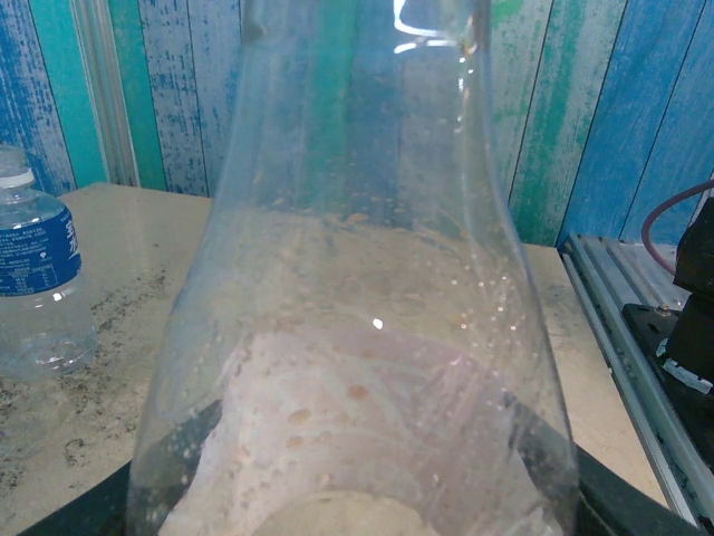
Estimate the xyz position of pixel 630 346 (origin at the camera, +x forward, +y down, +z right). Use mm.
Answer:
(401, 73, 253)

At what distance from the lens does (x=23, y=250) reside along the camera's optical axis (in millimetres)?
267

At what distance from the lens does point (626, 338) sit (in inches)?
16.21

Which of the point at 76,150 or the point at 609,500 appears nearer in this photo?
the point at 609,500

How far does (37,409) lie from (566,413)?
0.368 m

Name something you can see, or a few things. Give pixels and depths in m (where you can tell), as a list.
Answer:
- blue-label bottle (36,285): 0.279 m
- clear bottle (358,279)

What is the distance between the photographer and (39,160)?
1.999 ft

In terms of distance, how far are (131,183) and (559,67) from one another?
26.99 inches

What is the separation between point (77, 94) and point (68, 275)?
19.73 inches

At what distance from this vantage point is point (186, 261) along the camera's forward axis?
19.02 inches

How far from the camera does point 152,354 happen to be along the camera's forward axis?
0.344 meters

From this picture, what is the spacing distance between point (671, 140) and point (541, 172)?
15.9 cm

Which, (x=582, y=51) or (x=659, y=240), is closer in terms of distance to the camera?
(x=582, y=51)

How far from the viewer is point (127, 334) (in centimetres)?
36.3

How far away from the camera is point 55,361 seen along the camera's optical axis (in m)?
0.309

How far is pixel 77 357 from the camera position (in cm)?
32.2

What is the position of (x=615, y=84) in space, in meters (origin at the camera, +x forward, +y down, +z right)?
(0.541, -0.231, 0.322)
